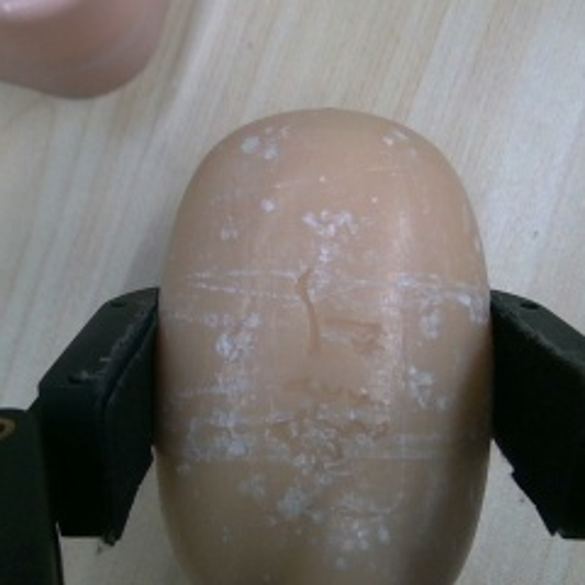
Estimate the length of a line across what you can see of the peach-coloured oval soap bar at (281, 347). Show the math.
True size ≈ 5.2 cm
Edges: (159, 347), (491, 347)
Size in the image = 491 − 159 = 332 px
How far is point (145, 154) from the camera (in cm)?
13.3
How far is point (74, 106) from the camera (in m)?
0.134
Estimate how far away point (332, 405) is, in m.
0.071
